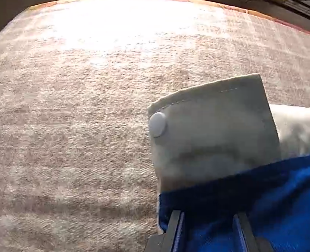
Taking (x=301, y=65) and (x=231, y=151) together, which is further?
(x=301, y=65)

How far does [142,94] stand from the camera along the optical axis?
206 mm

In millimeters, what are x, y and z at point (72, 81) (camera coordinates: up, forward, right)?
(44, 211, -81)

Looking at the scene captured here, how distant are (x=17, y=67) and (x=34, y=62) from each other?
22mm

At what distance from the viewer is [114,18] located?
0.966 ft

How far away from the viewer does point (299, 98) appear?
0.226 metres

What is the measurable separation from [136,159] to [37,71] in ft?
0.504

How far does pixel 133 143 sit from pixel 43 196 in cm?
7.6

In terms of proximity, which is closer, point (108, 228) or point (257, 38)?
point (108, 228)

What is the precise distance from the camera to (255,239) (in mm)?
82

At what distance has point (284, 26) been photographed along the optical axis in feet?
1.170

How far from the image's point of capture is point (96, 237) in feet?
0.413

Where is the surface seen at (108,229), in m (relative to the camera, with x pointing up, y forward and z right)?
(-0.061, 0.130, -0.031)

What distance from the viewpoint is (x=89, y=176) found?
5.98 inches

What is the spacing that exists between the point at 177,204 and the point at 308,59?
1.056 ft

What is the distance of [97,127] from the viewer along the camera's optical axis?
0.179 m

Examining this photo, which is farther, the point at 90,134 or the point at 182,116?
the point at 90,134
